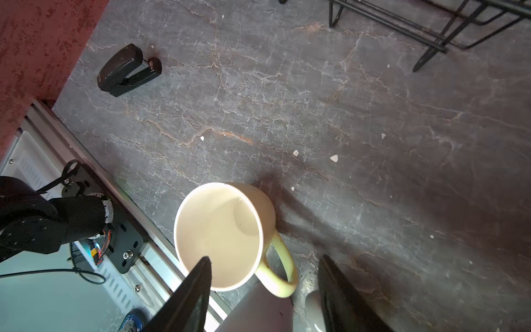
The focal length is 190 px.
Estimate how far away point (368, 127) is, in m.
0.227
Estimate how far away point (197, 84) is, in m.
0.298
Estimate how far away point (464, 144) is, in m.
0.201
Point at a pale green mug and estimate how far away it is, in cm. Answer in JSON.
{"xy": [218, 235], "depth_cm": 20.9}
